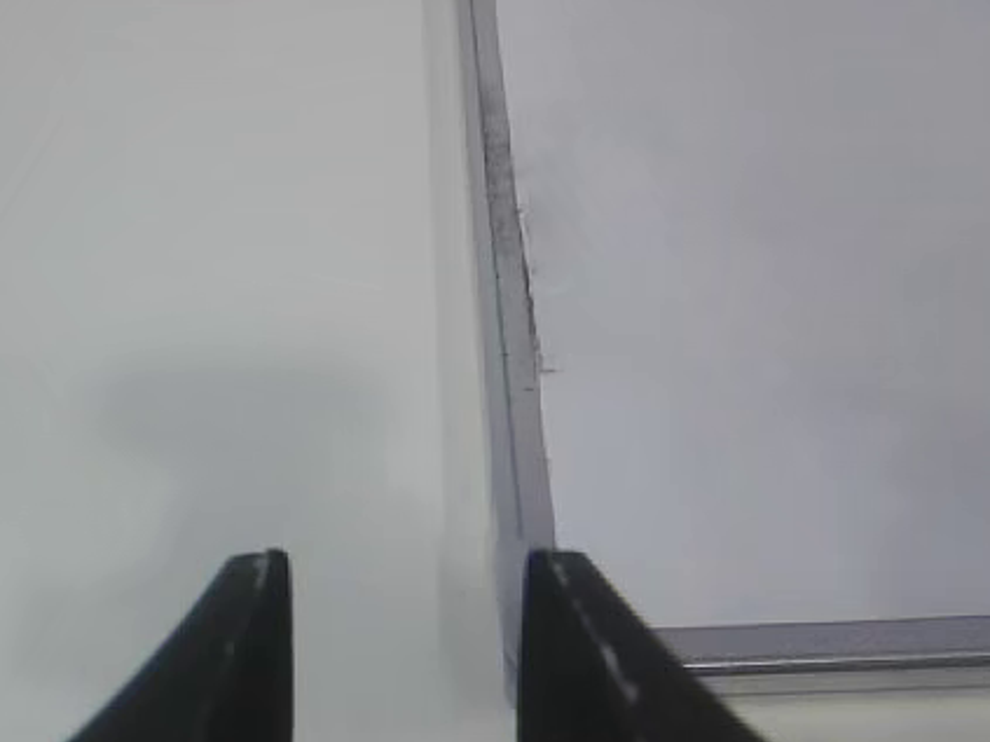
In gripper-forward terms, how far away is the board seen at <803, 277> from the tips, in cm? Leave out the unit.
30.0

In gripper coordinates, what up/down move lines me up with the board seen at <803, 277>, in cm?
5.5 down

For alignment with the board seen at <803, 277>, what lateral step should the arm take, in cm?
14.8 to the right

